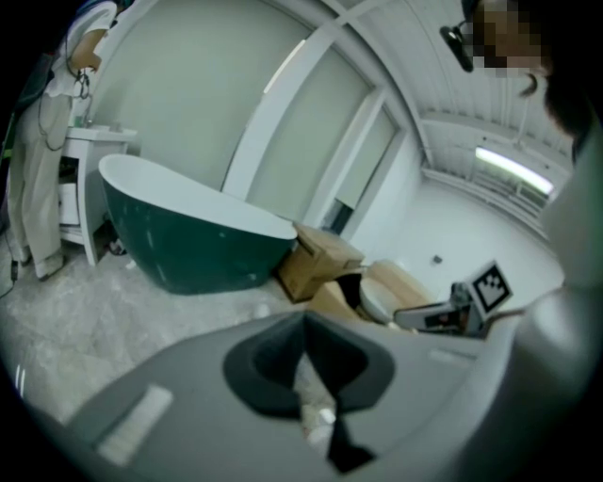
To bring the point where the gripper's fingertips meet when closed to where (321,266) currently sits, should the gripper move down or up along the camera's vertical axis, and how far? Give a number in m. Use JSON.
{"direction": "down", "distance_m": 0.120}

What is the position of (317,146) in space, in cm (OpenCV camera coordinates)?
(15.1, -102.4, 133.7)

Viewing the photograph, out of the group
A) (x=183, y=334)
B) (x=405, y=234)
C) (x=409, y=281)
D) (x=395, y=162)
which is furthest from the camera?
(x=405, y=234)

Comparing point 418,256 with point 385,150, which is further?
point 418,256

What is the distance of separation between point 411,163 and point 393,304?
262.1 centimetres

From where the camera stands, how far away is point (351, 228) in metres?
2.180

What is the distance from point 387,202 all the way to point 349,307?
7.200 feet

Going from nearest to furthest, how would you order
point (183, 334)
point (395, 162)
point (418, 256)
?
point (183, 334) → point (395, 162) → point (418, 256)

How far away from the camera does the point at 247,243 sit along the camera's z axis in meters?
0.710

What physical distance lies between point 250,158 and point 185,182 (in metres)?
0.530

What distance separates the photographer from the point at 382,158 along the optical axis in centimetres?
188.4

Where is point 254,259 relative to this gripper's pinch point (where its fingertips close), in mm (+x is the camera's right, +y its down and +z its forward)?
(-298, 50, 719)

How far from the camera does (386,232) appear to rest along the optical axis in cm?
261.7

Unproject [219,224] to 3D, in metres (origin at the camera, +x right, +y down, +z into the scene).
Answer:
(-0.356, -0.076, 0.551)

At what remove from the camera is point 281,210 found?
152.3 centimetres

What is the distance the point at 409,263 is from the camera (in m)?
2.533

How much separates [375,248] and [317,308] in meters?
2.430

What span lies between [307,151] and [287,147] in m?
0.224

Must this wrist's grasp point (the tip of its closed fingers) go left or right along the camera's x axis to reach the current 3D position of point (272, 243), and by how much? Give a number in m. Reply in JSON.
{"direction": "left", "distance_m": 0.186}

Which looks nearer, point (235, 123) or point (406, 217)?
point (235, 123)

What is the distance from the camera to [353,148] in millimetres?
1355

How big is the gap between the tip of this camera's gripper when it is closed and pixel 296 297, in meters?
1.031

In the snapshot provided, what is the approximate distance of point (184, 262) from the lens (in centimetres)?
55.9

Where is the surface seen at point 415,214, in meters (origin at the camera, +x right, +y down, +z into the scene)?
(2.418, -0.610, 2.566)

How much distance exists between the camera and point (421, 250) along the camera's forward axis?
2391mm

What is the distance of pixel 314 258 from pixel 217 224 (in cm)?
62.7

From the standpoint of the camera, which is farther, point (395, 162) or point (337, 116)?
point (395, 162)
